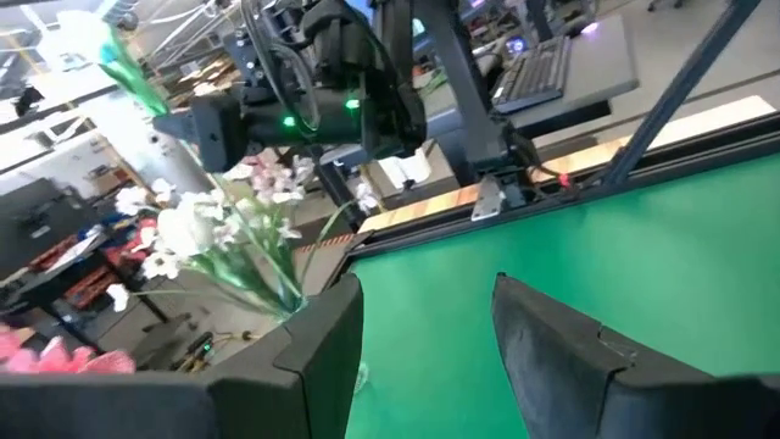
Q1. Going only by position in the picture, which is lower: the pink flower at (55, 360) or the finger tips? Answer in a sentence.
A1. The pink flower at (55, 360) is lower in the picture.

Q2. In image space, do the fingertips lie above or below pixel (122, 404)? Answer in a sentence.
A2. In the image, the fingertips are above pixel (122, 404).

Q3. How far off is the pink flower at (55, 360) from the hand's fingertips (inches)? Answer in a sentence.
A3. The gap between the jaw tips and the pink flower at (55, 360) is about 6.9 in.

